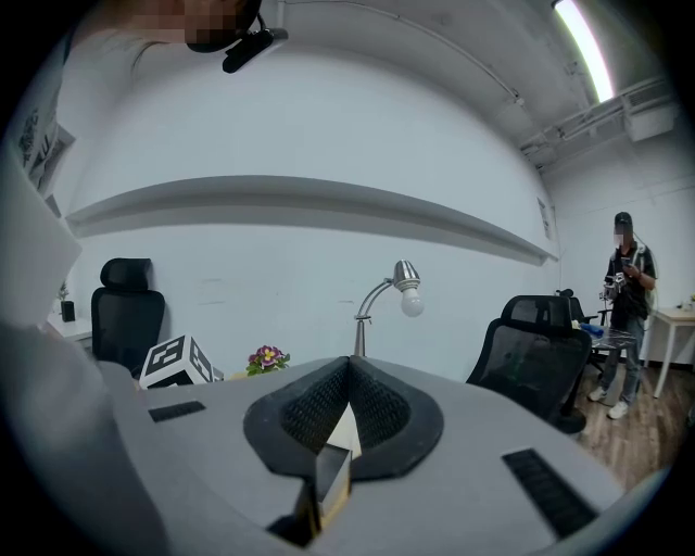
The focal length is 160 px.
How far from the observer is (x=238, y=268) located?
66.9cm

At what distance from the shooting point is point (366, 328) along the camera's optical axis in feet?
2.636

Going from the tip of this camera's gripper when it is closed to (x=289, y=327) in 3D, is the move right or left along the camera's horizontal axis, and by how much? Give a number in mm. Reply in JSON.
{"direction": "left", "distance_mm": 270}

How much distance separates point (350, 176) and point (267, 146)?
400 mm

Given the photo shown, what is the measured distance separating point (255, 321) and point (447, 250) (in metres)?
1.174

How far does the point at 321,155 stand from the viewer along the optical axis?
0.626 meters

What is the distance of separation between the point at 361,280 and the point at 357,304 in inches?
4.71

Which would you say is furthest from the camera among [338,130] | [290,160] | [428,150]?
[428,150]

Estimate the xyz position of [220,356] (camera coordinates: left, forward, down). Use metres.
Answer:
(0.616, 0.623, 0.384)

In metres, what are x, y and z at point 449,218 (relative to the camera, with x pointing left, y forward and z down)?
(-0.634, 0.920, -0.370)

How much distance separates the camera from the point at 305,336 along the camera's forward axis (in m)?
0.732

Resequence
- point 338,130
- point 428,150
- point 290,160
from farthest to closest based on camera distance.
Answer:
point 428,150, point 338,130, point 290,160

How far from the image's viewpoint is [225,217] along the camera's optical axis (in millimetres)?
657

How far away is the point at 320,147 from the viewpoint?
2.059 ft

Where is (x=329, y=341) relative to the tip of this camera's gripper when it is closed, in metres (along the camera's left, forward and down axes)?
(0.089, 0.651, 0.260)

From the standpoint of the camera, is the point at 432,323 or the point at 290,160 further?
the point at 432,323

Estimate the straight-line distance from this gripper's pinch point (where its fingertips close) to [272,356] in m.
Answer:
0.406

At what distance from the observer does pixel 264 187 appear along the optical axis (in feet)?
2.114

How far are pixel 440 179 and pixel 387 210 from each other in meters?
0.372

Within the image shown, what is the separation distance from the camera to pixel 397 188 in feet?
2.327

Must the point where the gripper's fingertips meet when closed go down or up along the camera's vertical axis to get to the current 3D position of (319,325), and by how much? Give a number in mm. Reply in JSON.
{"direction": "down", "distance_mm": 176}

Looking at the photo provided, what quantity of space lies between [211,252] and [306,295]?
0.509m

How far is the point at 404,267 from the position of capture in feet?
1.188

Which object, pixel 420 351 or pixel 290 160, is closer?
pixel 290 160

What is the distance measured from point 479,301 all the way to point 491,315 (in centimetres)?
23.0

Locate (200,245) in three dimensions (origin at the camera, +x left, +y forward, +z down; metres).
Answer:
(0.715, 0.620, -0.148)

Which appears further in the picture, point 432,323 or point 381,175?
point 432,323
